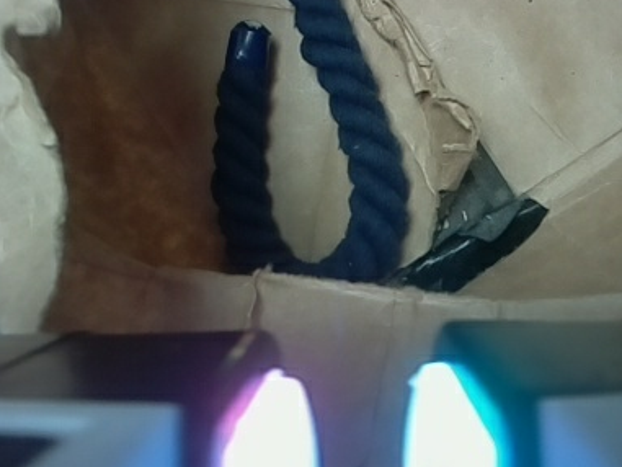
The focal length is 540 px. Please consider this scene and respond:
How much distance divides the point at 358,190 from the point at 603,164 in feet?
0.260

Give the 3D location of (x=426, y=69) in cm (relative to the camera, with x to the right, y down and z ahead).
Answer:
(3.8, -5.4, 17.2)

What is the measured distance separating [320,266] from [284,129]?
0.049m

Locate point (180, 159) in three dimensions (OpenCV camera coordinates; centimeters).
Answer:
(-4.8, -2.7, 19.6)

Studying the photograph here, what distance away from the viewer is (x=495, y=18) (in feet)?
0.553

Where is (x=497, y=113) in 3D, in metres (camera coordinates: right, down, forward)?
(0.061, -0.039, 0.172)

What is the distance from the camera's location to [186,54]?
19.1 centimetres

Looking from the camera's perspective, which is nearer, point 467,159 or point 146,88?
point 467,159

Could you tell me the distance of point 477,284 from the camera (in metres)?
0.174

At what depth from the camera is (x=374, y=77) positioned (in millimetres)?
173

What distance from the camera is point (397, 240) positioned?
0.573ft

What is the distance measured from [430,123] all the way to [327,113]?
3.6cm

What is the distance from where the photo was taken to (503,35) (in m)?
0.169

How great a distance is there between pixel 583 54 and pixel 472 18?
0.038 m

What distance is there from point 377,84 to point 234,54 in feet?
0.165

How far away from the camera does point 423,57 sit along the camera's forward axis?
0.172 metres

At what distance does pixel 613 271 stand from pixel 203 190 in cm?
14.1

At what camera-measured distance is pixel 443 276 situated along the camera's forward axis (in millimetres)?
172

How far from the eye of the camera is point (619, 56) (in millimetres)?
161
